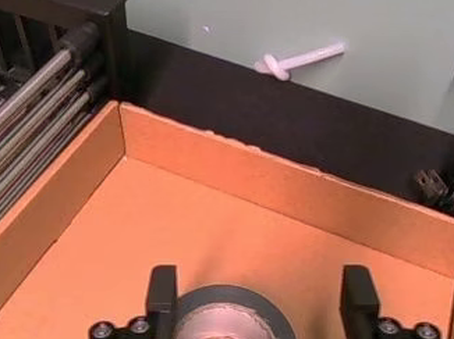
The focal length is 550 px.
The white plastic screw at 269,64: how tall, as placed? roughly 1.2 in
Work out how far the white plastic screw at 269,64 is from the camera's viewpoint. roughly 14.4 in
